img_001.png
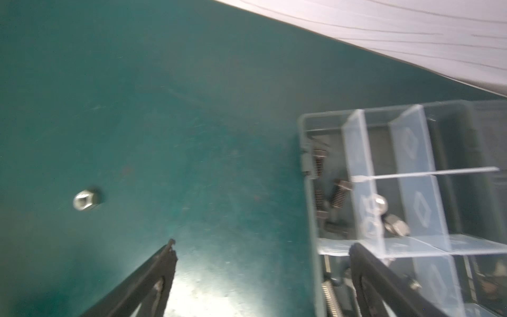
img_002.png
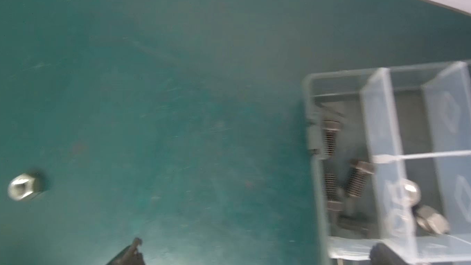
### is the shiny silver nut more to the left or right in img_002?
right

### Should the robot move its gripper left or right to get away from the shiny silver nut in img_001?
left

